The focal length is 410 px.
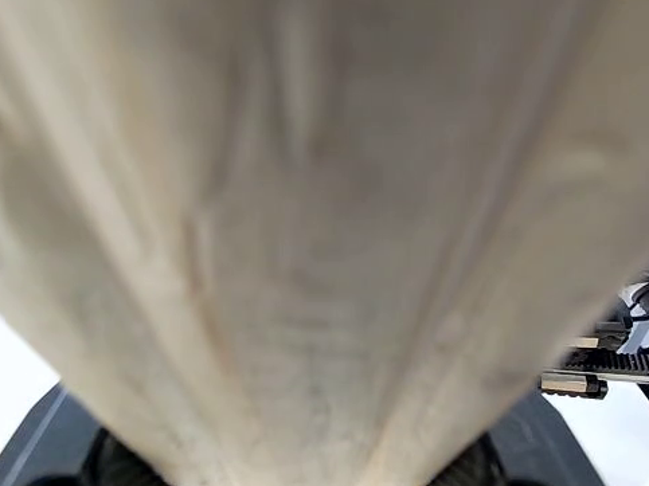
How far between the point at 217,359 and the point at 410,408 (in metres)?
0.027

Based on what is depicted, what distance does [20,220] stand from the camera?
0.039m

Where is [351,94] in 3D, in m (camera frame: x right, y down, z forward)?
(0.002, -0.013, 0.035)

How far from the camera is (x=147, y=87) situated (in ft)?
0.115

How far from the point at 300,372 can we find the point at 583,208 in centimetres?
3.5

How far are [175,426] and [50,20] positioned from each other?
0.160 feet

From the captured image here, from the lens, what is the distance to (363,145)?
0.037m

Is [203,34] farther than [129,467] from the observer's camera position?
No

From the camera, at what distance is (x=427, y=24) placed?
0.034 m

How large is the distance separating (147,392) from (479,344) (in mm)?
41

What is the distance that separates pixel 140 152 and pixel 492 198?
33 mm

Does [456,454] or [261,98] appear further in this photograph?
[456,454]

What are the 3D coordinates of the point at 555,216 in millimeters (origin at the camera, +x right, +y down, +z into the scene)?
(23, -3, 42)

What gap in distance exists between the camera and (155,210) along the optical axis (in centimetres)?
3.9

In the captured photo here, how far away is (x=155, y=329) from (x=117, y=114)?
23 mm

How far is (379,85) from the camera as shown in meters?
0.035

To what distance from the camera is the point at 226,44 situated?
0.034 m

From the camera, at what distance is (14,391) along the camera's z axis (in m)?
0.256

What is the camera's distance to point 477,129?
3.7cm

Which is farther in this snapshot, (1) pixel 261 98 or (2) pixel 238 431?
(2) pixel 238 431

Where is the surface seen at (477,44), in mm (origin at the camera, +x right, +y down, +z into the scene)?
(12, -16, 35)
